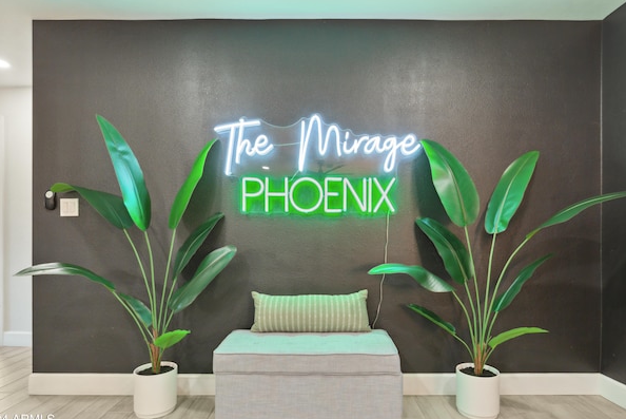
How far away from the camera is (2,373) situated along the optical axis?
123 inches

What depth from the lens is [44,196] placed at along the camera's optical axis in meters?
2.77

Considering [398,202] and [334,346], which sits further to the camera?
[398,202]

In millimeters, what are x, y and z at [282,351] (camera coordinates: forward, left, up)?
(2189, 164, -776)

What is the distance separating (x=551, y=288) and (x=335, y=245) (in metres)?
1.50

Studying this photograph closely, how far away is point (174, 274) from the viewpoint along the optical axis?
2508 millimetres

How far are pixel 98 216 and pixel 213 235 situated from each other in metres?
0.80

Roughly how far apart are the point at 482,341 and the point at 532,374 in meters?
0.66

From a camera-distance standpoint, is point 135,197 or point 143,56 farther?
point 143,56

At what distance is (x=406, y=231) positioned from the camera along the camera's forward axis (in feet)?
9.02

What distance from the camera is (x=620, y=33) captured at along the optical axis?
2619 mm

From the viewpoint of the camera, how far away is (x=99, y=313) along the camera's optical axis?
9.02 feet

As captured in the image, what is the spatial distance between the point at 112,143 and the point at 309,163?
1.21 meters

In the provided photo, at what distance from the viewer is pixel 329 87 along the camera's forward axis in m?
2.81

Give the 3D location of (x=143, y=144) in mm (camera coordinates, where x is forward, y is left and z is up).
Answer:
(2791, 1165, 450)

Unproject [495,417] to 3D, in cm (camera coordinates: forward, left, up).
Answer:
(232, -107, -121)

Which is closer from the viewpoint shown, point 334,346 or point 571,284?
point 334,346

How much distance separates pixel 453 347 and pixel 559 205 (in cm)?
121

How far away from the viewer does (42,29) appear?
2.81 meters

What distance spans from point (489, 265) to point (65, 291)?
281 centimetres

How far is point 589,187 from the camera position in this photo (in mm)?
2753
